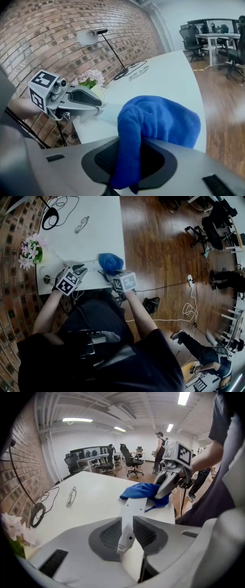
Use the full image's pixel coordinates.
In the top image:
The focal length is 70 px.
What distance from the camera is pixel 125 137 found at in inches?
3.10

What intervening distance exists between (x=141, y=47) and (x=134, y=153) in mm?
1506

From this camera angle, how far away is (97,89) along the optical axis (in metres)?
0.454

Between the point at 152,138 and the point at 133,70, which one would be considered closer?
the point at 152,138

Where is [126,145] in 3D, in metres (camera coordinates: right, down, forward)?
(0.004, 0.058, 0.074)

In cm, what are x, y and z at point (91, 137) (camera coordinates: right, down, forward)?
(-10.0, 12.2, 19.5)

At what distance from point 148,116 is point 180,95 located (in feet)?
0.354

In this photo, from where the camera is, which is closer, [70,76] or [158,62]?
[158,62]

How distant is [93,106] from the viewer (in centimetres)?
17.3

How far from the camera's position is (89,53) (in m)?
0.526

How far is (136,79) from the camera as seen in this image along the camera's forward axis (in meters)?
0.348

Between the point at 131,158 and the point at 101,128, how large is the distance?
156mm

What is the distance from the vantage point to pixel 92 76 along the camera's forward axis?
40.7cm

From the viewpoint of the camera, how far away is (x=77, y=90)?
0.644 ft

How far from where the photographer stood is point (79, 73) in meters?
0.479

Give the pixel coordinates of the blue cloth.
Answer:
(162, 121)

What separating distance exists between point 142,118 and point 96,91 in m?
0.418

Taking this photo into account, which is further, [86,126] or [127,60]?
[127,60]
